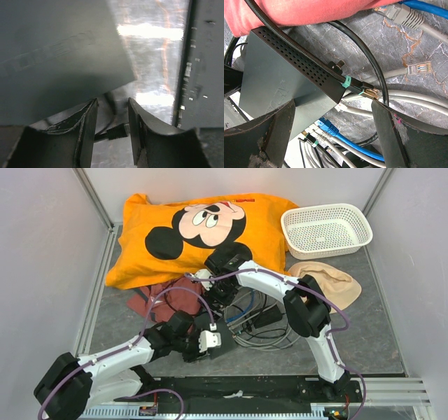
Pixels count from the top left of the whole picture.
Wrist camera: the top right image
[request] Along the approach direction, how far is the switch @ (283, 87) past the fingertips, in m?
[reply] About 0.011m
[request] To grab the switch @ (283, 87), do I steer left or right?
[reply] Left
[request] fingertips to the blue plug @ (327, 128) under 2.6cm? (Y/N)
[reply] N
